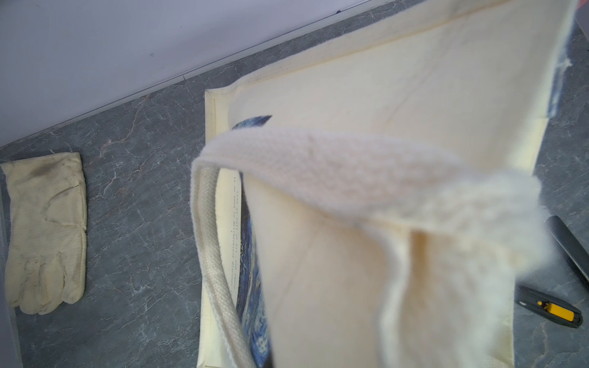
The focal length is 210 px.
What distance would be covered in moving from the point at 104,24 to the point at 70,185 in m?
0.261

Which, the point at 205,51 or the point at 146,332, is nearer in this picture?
the point at 146,332

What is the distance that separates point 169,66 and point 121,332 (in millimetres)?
438

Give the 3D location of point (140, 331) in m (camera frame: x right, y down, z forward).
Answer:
(-0.253, 0.229, 0.335)

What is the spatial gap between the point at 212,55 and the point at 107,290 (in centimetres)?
43.0

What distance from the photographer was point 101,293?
34.6 centimetres

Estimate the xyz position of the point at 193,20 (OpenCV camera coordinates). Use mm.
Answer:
(-164, -243, 330)

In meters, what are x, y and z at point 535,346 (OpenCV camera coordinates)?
(0.359, 0.232, 0.308)

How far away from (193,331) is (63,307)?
0.229 metres

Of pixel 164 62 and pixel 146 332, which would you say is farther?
pixel 164 62

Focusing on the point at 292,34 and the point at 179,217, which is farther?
the point at 292,34

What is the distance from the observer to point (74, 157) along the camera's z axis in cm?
37.0

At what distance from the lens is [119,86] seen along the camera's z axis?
0.385 m

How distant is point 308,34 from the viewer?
39.7 cm

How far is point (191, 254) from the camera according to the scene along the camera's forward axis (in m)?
0.349

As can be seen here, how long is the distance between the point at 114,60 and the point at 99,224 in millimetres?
264

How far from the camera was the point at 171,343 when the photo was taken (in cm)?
33.0

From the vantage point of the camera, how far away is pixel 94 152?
38.3 centimetres

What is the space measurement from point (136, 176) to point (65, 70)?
0.182 metres

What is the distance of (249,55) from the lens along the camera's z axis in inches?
15.61

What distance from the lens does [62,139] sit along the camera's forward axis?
0.390 meters
